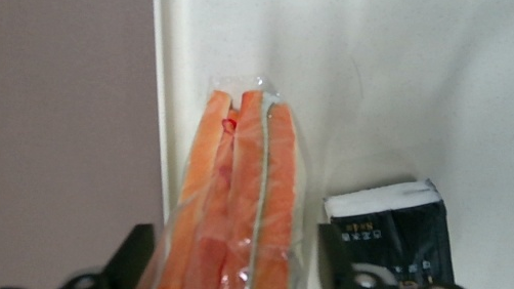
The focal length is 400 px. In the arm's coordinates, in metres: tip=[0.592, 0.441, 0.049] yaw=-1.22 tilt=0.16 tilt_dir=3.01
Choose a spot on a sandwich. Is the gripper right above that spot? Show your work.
Sandwich: at (239, 213)
Spot straight below the gripper: (238, 236)
Offset right in the image ~ 0.002 m
Offset up in the image ~ 0.016 m
Image right, in the arm's axes = (cos(yaw), sin(yaw)) = (cos(-1.22), sin(-1.22)) = (0.344, -0.939)
Image up, in the arm's axes = (-sin(yaw), cos(yaw)) = (0.939, 0.344)
Move = offset right * image right + offset up * image up = 0.002 * (0.344, -0.939) + 0.016 * (0.939, 0.344) = (0.016, 0.004) m
Target = tip + move = (0.592, 0.441) + (0.016, 0.004) = (0.608, 0.445) m
Distance to move = sqrt(0.016**2 + 0.004**2) = 0.016 m
Lined up (within 0.02 m)? 0.016 < 0.02, so yes
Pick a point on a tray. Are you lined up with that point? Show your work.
Tray: at (392, 8)
Spot straight below the gripper: (238, 236)
Offset right in the image ~ 0.067 m
Offset up in the image ~ 0.084 m
Image right, in the arm's axes = (cos(yaw), sin(yaw)) = (cos(-1.22), sin(-1.22)) = (0.344, -0.939)
Image up, in the arm's axes = (-sin(yaw), cos(yaw)) = (0.939, 0.344)
Move = offset right * image right + offset up * image up = 0.067 * (0.344, -0.939) + 0.084 * (0.939, 0.344) = (0.102, -0.034) m
Target = tip + move = (0.592, 0.441) + (0.102, -0.034) = (0.694, 0.407) m
Distance to move = sqrt(0.102**2 + (-0.034)**2) = 0.108 m
Lined up (within 0.02 m)? 0.108 >= 0.02, so no
